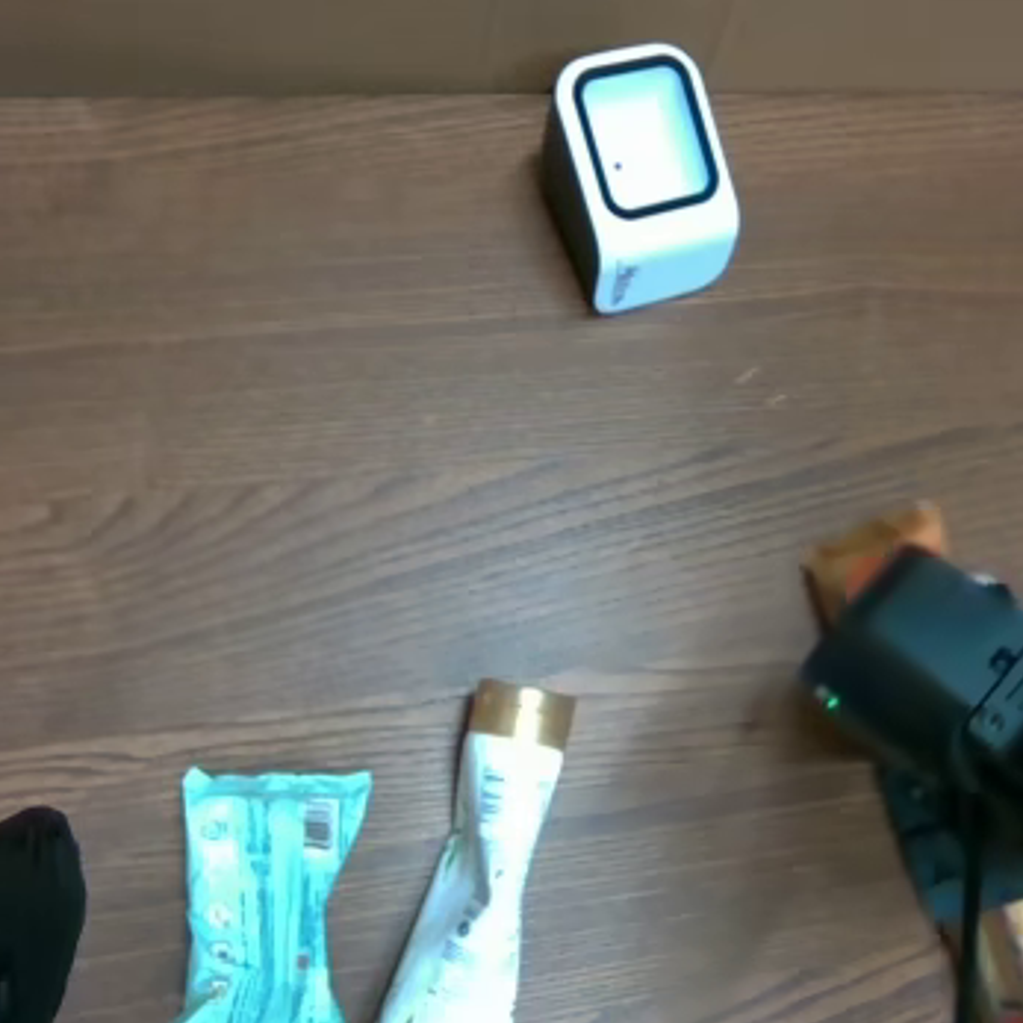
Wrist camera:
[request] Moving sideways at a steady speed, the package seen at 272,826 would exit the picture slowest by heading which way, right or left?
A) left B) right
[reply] B
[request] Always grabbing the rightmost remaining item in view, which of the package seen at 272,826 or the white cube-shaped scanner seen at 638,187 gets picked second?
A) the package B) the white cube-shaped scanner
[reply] A
